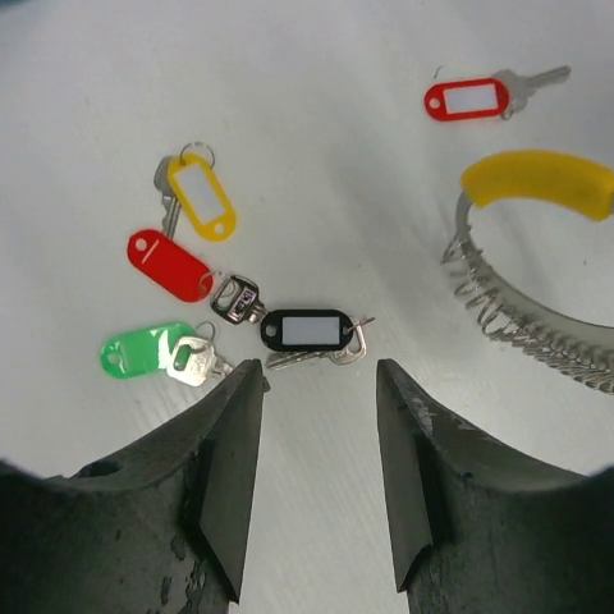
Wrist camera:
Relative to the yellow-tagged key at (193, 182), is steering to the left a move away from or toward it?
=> Toward
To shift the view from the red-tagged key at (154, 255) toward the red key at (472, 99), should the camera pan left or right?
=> Right
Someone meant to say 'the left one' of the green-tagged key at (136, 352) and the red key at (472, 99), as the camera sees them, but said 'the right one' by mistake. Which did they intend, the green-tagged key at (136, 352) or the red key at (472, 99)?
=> The green-tagged key
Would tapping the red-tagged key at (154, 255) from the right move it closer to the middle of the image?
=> No
